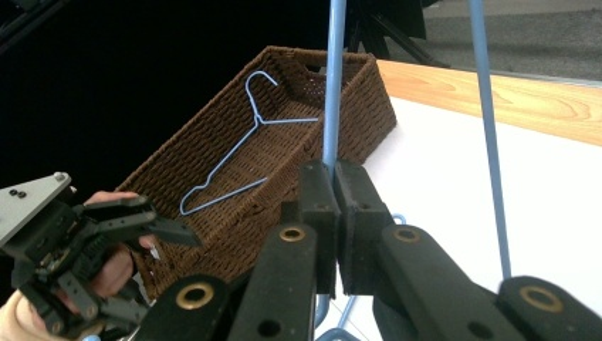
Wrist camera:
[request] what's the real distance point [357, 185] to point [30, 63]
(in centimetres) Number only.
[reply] 101.8
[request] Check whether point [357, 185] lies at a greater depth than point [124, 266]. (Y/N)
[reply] N
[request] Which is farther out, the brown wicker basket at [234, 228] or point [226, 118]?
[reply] point [226, 118]
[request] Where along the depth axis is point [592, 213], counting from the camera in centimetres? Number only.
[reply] 28.0
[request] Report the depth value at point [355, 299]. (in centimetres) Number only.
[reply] 33.7
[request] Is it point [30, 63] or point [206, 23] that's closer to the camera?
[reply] point [30, 63]
